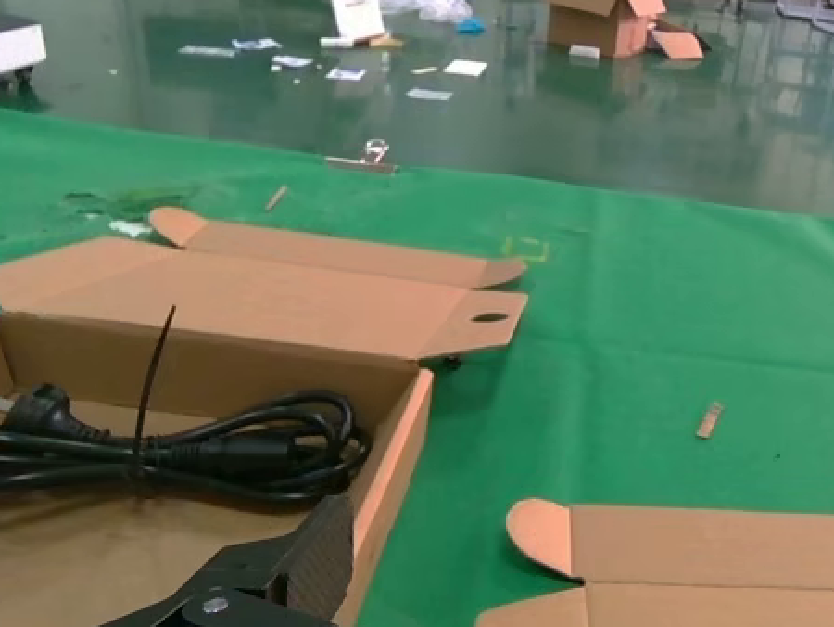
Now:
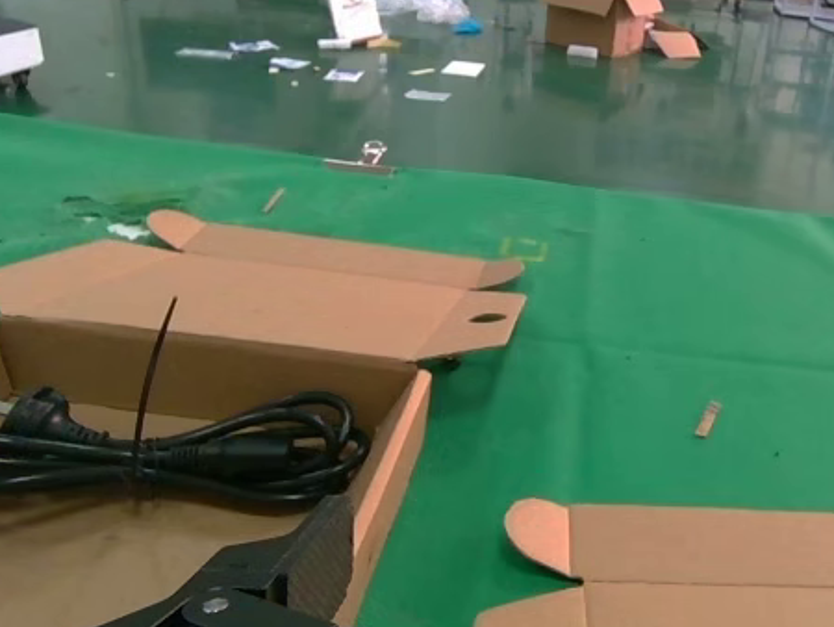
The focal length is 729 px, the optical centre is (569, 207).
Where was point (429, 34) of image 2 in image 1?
[431, 33]
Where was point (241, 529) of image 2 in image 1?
[242, 528]
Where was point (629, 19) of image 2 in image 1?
[631, 19]
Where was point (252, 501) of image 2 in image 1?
[253, 500]
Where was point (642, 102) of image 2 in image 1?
[644, 103]
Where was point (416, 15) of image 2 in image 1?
[418, 14]
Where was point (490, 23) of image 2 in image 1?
[492, 22]
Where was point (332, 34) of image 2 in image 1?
[335, 32]
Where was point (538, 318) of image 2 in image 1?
[540, 317]
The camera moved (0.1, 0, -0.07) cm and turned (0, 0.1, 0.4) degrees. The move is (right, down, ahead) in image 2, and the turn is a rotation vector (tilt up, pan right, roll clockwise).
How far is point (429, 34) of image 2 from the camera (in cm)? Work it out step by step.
Same point in image 1: (431, 33)
Lens distortion: small
Corrected for the turn = (431, 33) rotated by (0, -0.1, -0.4) degrees = (428, 34)
Shift in x = 428 − 429 = -1 px, too small to triangulate
Depth ≈ 434.3 cm
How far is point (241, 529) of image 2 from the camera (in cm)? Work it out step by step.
Same point in image 1: (242, 528)
Lens distortion: small
Corrected for the turn = (242, 528) rotated by (0, -0.1, -0.4) degrees = (243, 531)
Shift in x = 243 − 241 = 2 px, too small to triangulate
Depth ≈ 34.3 cm
